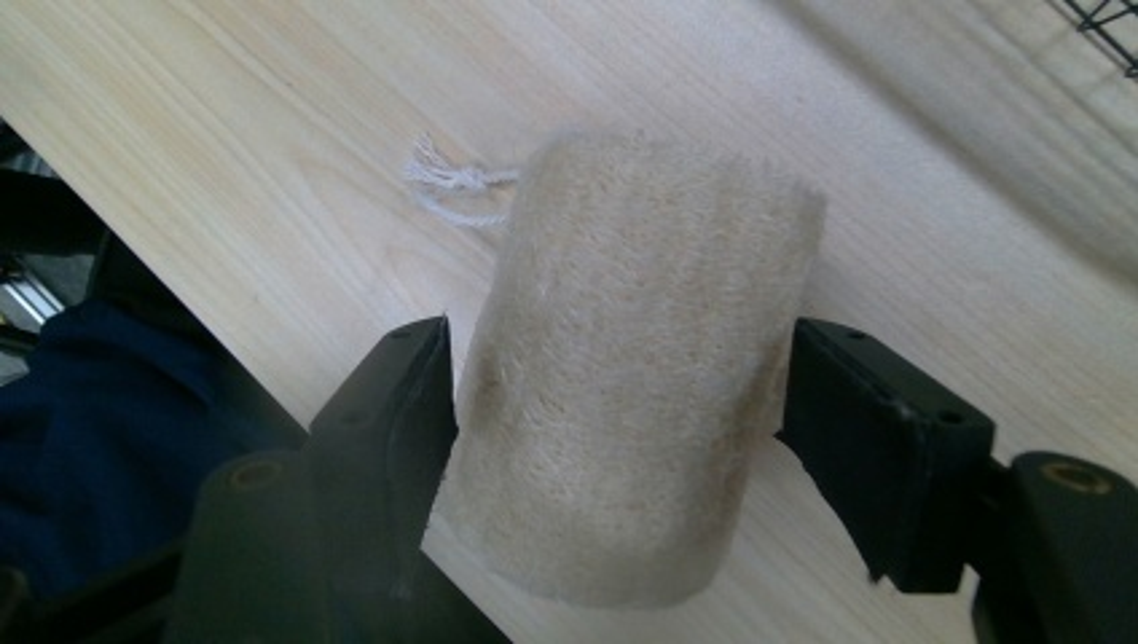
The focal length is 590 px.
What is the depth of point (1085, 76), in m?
0.12
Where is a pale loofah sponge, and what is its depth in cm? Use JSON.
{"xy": [626, 360], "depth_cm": 9.5}
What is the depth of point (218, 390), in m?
0.28
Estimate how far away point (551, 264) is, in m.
0.10
